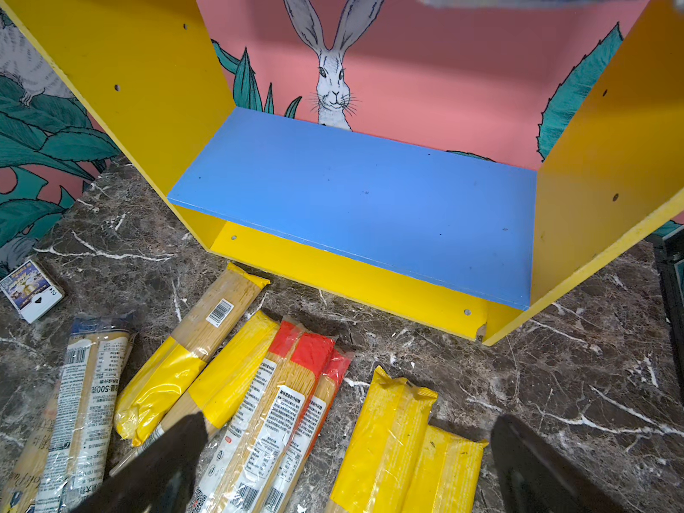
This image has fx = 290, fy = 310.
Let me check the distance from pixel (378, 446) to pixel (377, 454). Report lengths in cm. 0.8 cm
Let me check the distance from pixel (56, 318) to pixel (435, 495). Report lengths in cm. 63.8 cm
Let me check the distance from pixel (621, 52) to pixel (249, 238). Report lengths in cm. 53.2 cm
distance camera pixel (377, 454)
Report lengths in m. 0.349 m
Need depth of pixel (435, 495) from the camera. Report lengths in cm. 32.8 cm
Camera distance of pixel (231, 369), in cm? 40.5 cm
